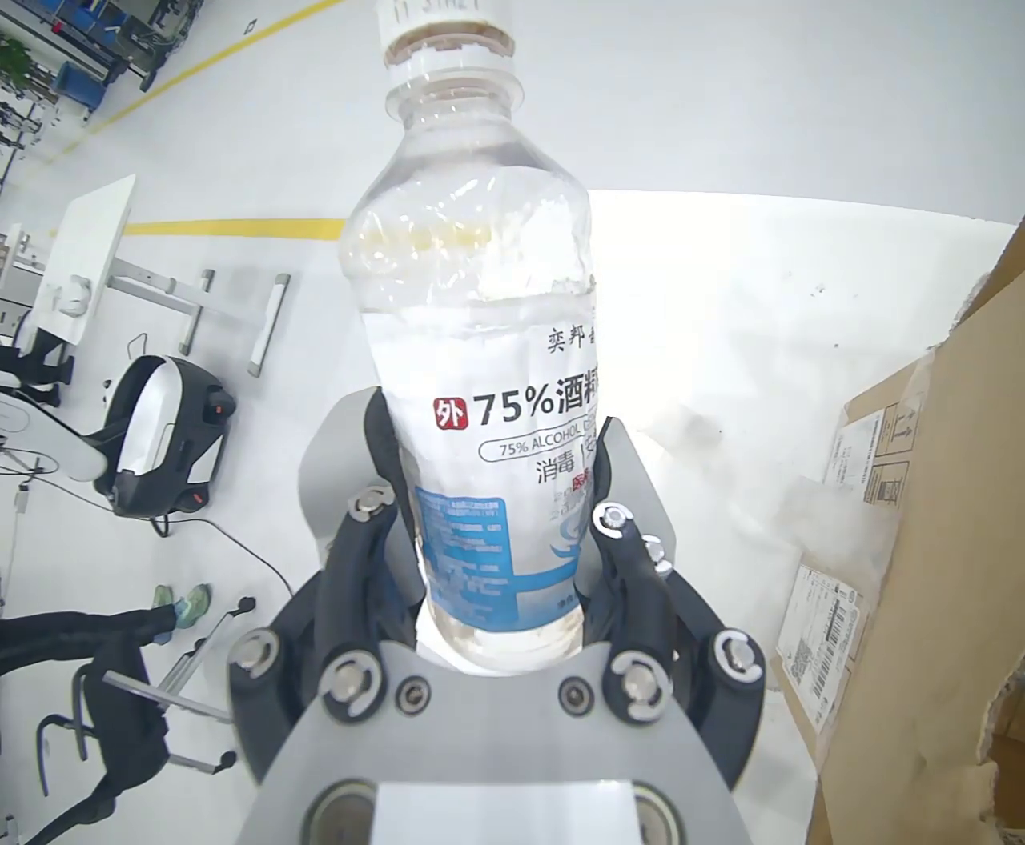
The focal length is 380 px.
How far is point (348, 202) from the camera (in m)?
1.564
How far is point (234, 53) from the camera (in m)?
2.300
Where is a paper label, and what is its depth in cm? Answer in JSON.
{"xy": [489, 391], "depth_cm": 8.9}
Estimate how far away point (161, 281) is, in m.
1.310
